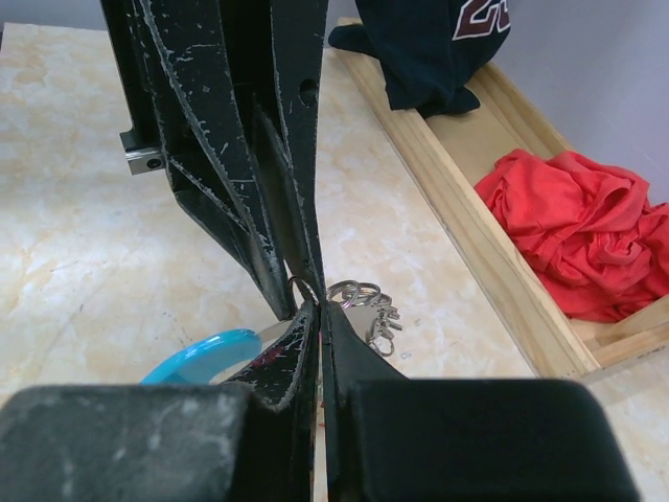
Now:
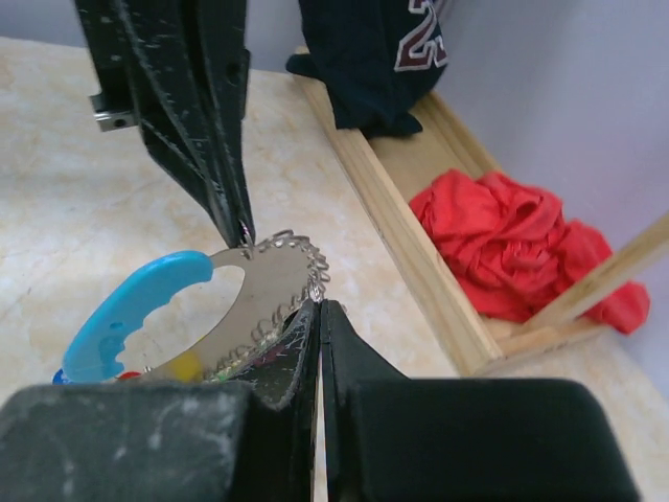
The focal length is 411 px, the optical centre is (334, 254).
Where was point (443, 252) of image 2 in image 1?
[521, 247]
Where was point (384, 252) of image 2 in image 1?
[450, 247]
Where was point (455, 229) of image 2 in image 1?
[534, 221]
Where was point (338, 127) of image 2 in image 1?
[392, 107]
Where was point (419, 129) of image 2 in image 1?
[477, 104]
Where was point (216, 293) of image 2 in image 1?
hidden
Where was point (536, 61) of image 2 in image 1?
[618, 19]
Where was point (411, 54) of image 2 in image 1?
[472, 21]
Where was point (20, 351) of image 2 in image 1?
[77, 377]
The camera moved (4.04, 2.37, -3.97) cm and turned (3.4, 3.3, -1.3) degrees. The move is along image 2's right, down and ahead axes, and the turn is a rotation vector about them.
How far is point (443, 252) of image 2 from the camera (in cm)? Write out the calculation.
Match in image 1: (521, 247)
Lens distortion: small
Without the rotation = (521, 247) rotated by (-3.4, -3.3, 1.3) degrees = (493, 275)
Parallax in x = 493 - 443 = 50 px
Pixels from centre = 493 - 334 = 159 px
Depth = (focal length * move right - pixels from centre * move ahead) / parallax = (411 * 4.04 - 159 * (-3.97)) / 50 = (1660.44 - (-631.23)) / 50 = 2291.67 / 50 = 45.8 cm
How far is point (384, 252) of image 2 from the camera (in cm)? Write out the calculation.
Match in image 1: (450, 247)
Lens distortion: small
Without the rotation = (450, 247) rotated by (-3.4, -3.3, 1.3) degrees = (425, 274)
Parallax in x = 425 - 384 = 41 px
Pixels from centre = 425 - 334 = 91 px
Depth = (focal length * move right - pixels from centre * move ahead) / parallax = (411 * 4.04 - 91 * (-3.97)) / 41 = (1660.44 - (-361.27)) / 41 = 2021.71 / 41 = 49.3 cm
